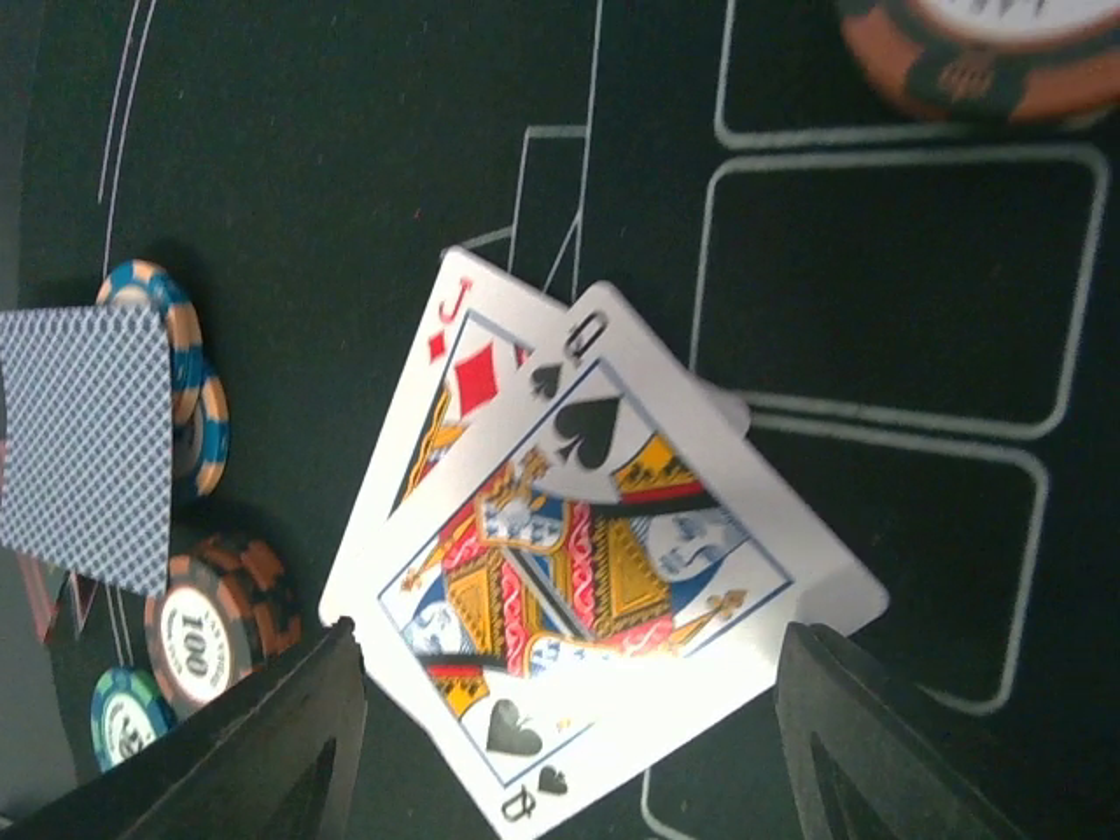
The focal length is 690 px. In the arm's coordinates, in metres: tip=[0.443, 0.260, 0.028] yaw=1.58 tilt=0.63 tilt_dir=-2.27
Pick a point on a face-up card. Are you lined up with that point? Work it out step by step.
Face-up card: pixel (588, 585)
Where the gripper would land if it went straight down: (618, 627)
Offset right in the picture ≈ -0.005 m
Offset up in the picture ≈ 0.006 m
Picture right, in the arm's axes = (cos(yaw), sin(yaw)) = (cos(1.58), sin(1.58)) = (-0.009, 1.000)
Picture up, in the arm's axes = (-sin(yaw), cos(yaw)) = (-1.000, -0.009)
Move = offset right * picture right + offset up * picture up = -0.005 * (-0.009, 1.000) + 0.006 * (-1.000, -0.009) = (-0.006, -0.005) m
Target = tip + move = (0.443, 0.260) + (-0.006, -0.005) = (0.437, 0.255) m
Length of the move = sqrt((-0.006)^2 + (-0.005)^2) = 0.008 m
Lined up (within 0.02 m)? 0.008 < 0.02, so yes
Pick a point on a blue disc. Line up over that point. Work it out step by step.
Blue disc: pixel (130, 716)
Where the gripper would land if it went straight down: (618, 627)
Offset right in the picture ≈ -0.134 m
Offset up in the picture ≈ -0.045 m
Picture right, in the arm's axes = (cos(yaw), sin(yaw)) = (cos(1.58), sin(1.58)) = (-0.009, 1.000)
Picture up, in the arm's axes = (-sin(yaw), cos(yaw)) = (-1.000, -0.009)
Move = offset right * picture right + offset up * picture up = -0.134 * (-0.009, 1.000) + (-0.045) * (-1.000, -0.009) = (0.046, -0.134) m
Target = tip + move = (0.443, 0.260) + (0.046, -0.134) = (0.489, 0.126) m
Length of the move = sqrt(0.046^2 + (-0.134)^2) = 0.142 m
Lined up already (within 0.02 m)? 0.142 >= 0.02, so no
